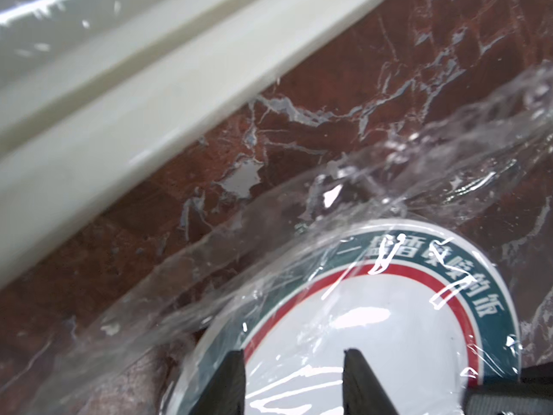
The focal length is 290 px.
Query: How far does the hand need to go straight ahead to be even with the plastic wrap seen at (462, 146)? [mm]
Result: 139 mm
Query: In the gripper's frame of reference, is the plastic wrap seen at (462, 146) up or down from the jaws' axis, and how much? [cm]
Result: Up by 2.8 cm
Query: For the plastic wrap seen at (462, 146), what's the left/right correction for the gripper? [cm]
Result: Right by 12.1 cm
